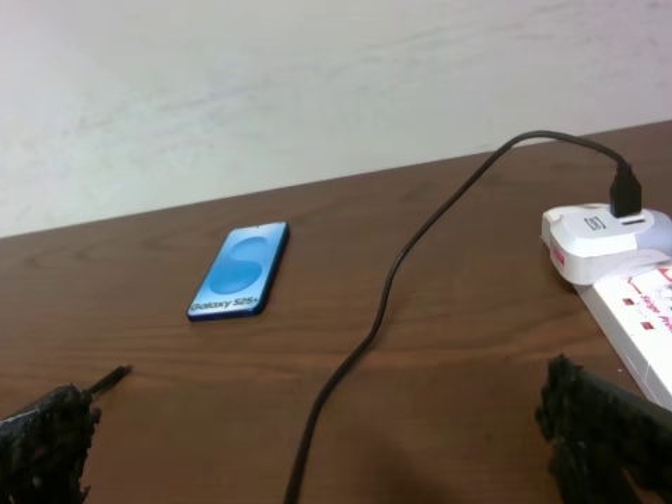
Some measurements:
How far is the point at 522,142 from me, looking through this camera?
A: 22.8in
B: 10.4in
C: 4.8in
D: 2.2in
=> A
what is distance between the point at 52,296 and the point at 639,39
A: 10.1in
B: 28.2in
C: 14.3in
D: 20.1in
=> B
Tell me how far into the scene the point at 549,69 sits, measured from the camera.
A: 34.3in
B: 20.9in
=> B
